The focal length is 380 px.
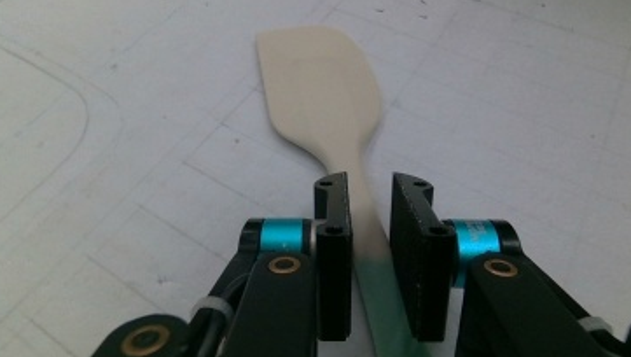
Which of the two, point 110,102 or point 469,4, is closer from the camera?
point 110,102

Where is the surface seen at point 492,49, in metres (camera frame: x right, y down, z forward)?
(0.074, -0.053, 0.156)

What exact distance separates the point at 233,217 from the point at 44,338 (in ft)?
0.182

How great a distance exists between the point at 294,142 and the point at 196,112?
0.039m

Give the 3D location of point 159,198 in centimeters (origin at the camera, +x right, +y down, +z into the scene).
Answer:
(-4.8, 0.6, 12.0)

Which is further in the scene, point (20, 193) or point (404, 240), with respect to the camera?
point (20, 193)

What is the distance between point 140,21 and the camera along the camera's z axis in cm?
17.0

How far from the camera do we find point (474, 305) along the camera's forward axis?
0.204 ft

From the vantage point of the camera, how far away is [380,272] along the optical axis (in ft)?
0.302

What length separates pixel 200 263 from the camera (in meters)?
0.108

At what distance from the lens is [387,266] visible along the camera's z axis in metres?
0.093

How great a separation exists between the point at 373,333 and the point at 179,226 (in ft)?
0.211

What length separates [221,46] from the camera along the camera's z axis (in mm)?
160

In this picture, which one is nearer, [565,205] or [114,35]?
[565,205]

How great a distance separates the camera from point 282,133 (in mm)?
132

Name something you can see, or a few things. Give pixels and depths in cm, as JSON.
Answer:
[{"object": "spatula", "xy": [322, 91], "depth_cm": 14.3}]

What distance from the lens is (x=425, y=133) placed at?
13.2 centimetres

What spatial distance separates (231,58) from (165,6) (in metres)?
0.050
